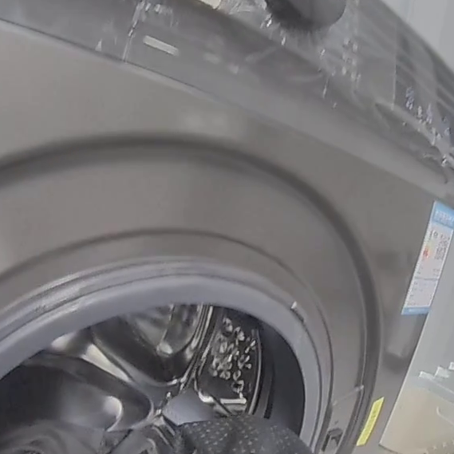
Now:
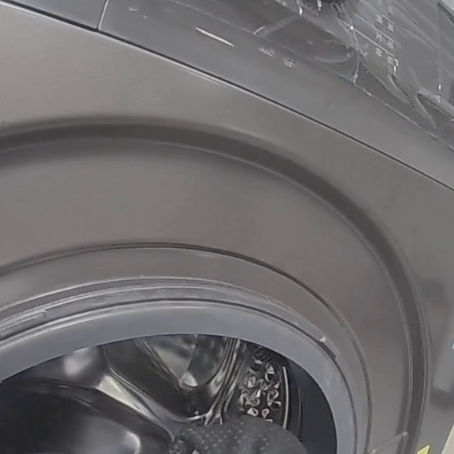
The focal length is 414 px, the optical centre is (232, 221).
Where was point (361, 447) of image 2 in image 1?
[325, 398]
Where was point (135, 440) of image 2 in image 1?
[117, 404]
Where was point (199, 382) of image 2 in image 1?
[175, 349]
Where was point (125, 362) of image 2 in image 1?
[108, 333]
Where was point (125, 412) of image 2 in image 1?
[107, 379]
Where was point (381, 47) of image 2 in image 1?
[346, 66]
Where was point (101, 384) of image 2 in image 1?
[86, 354]
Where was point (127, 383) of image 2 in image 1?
[109, 352]
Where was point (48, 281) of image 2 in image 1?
[79, 265]
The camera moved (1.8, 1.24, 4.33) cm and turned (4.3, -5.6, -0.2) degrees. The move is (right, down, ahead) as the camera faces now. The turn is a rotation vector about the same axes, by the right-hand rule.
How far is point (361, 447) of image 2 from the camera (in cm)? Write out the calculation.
Match in image 1: (325, 398)
Lens distortion: too large to triangulate
Depth by eye: about 28.2 cm
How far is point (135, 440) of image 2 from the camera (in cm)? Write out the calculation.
Match in image 1: (117, 404)
Lens distortion: too large to triangulate
Depth by eye: about 53.1 cm
